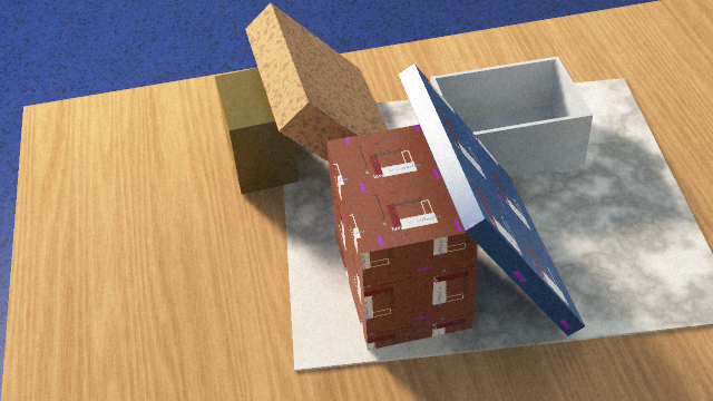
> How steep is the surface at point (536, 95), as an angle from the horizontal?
90°
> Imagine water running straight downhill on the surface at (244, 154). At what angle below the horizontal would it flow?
90°
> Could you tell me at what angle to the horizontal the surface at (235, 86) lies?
0°
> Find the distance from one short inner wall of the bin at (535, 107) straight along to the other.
0.113 meters
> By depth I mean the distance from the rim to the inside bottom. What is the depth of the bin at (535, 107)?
0.053 meters
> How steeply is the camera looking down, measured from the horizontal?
45°
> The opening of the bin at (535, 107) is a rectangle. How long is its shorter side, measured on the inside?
0.080 meters
